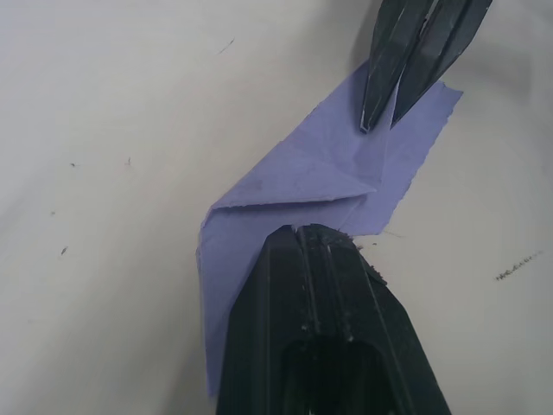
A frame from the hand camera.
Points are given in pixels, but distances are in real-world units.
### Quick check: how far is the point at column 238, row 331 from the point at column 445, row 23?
0.111 metres.

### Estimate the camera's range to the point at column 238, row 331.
0.063 metres.

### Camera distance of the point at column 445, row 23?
0.107 metres.

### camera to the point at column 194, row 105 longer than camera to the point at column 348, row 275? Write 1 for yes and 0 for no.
1

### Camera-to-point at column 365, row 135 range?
0.120 metres.

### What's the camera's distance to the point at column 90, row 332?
0.086 metres.

